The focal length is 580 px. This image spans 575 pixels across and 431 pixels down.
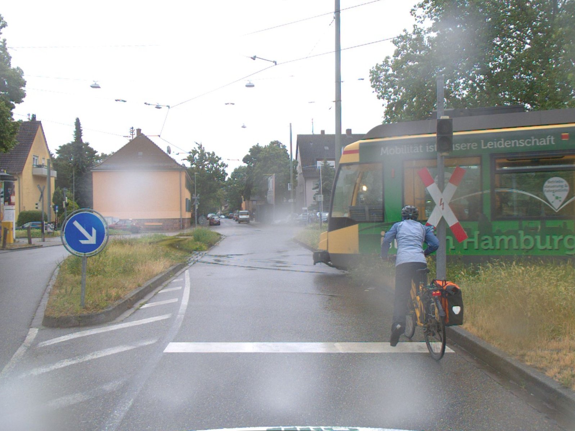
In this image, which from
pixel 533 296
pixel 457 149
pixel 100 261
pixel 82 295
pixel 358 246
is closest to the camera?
pixel 533 296

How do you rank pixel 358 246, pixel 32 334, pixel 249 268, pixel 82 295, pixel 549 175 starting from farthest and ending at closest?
1. pixel 249 268
2. pixel 358 246
3. pixel 549 175
4. pixel 82 295
5. pixel 32 334

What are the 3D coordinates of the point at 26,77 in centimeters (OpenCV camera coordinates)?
(-1335, -673, 2946)

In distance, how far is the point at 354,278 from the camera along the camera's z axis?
1220 centimetres

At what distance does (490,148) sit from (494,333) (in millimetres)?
5804

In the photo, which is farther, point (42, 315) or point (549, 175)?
point (549, 175)

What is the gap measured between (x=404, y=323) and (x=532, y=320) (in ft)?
5.51

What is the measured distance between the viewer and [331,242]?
1326 centimetres

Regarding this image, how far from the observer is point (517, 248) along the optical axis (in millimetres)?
11372

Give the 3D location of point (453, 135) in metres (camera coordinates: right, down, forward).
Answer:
(3.38, -1.55, 11.84)

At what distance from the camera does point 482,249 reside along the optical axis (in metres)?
11.6

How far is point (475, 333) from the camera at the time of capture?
5.94 m

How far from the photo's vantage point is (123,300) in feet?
28.8

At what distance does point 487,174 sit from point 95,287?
783 centimetres

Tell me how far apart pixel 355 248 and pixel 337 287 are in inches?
64.2

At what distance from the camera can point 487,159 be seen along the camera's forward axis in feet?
38.2

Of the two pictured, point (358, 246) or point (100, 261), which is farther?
point (100, 261)

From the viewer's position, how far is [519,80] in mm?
30360

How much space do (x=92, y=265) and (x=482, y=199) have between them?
336 inches

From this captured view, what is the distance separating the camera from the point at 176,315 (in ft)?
28.4

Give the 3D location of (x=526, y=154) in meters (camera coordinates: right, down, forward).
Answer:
(4.65, -1.14, 11.33)

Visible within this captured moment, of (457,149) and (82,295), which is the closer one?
(82,295)

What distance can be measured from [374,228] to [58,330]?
6923mm
